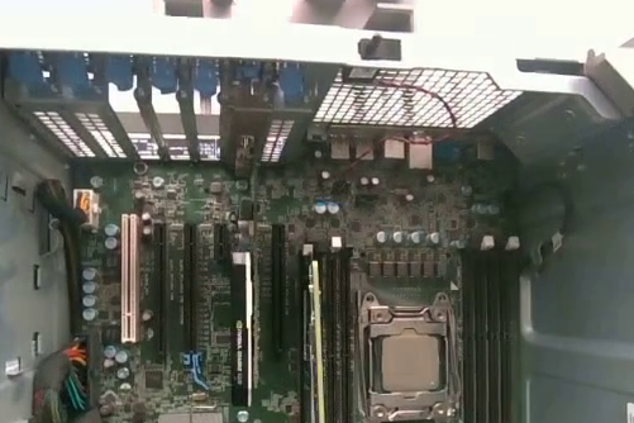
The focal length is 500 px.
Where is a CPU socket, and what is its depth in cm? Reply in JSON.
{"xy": [406, 342], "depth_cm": 36.5}
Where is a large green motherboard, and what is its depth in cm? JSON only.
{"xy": [400, 223], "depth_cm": 37.4}
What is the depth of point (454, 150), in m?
0.374
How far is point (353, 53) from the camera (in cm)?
21.5
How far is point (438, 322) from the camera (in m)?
0.370
